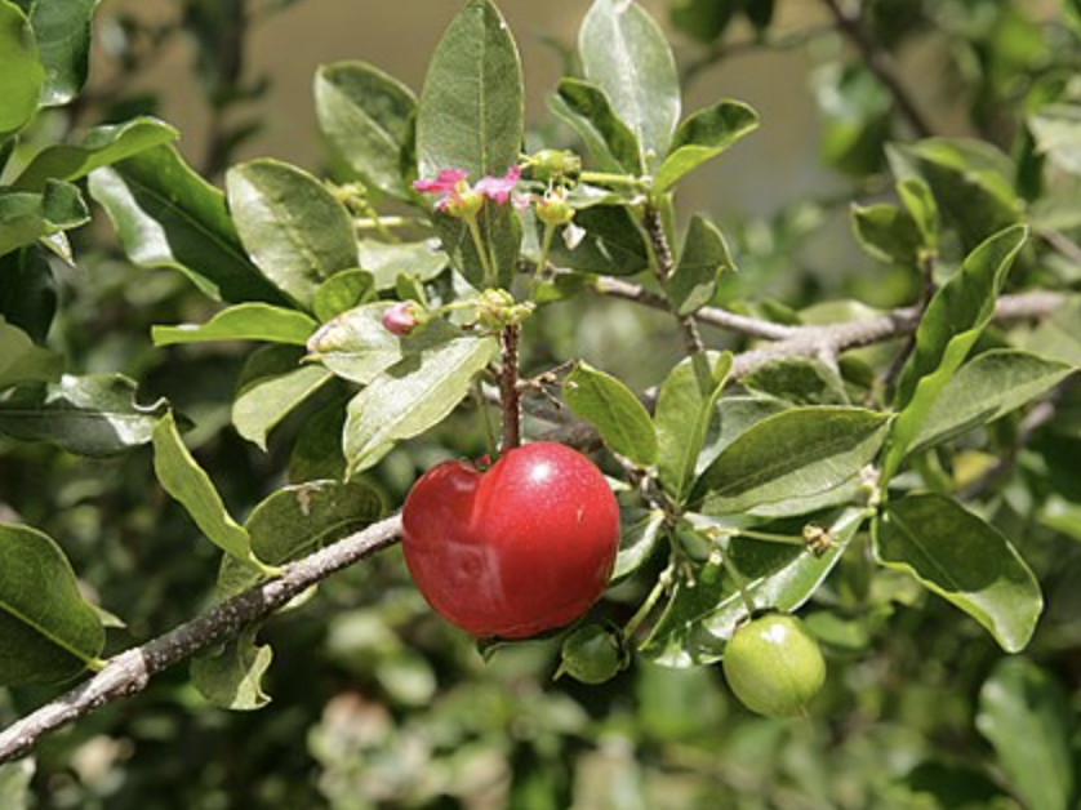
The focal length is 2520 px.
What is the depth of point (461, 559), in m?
0.251
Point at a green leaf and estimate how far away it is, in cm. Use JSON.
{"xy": [948, 337], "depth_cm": 28.7}
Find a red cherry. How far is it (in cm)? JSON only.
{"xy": [512, 541], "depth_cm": 24.9}
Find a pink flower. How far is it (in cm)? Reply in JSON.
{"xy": [467, 194], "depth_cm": 25.3}
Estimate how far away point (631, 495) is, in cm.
28.5
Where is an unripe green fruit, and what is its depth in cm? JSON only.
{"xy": [774, 666], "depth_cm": 25.7}
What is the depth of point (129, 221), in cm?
29.6
